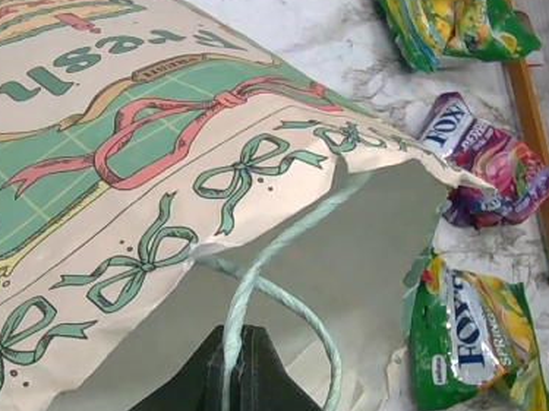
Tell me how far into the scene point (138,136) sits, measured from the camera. Roughly 15.5 centimeters.
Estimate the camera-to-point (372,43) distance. Roughly 58.5 centimeters.
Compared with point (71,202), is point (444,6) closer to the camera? No.
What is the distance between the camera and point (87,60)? Roughly 18.7 centimeters.
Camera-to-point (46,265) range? Roughly 13.7 centimeters.
